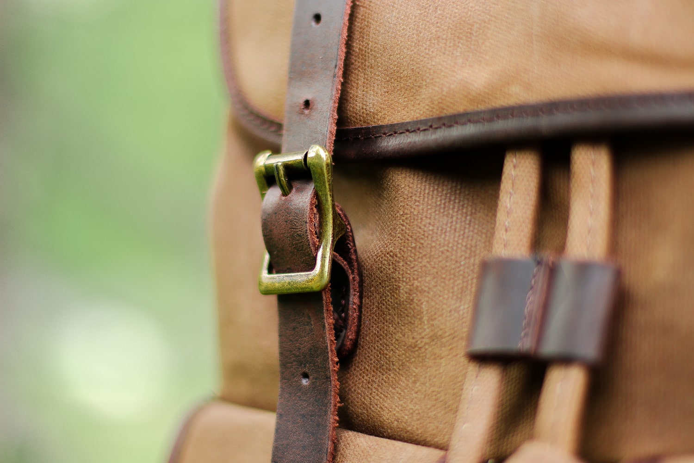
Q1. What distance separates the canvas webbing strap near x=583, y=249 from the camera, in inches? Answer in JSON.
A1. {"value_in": 11.7}

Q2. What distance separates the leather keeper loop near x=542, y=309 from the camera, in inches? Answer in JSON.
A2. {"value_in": 11.7}

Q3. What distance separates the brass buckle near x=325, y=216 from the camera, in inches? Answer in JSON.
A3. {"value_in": 13.7}

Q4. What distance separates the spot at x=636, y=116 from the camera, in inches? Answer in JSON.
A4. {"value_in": 11.4}

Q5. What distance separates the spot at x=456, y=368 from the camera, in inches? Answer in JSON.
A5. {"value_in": 13.2}

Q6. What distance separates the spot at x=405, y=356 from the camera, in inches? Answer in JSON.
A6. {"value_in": 13.7}

